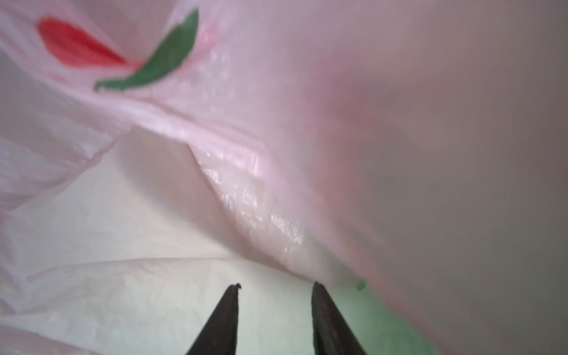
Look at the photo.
**Question:** What's the camera depth reading for the surface at (239, 289)? A rough figure will do. Use a full sentence.
**Answer:** The surface at (239, 289) appears at a camera distance of 20 cm.

**Question:** Please compute the straight-line distance between the surface at (231, 292) and the surface at (186, 347). A rough figure will do. Use a full sentence.
**Answer:** The straight-line distance between the surface at (231, 292) and the surface at (186, 347) is 15 cm.

**Question:** What distance is the surface at (231, 292) from the camera at? A rough figure will do. Use a full sentence.
**Answer:** The estimated depth of the surface at (231, 292) from the camera is 8 cm.

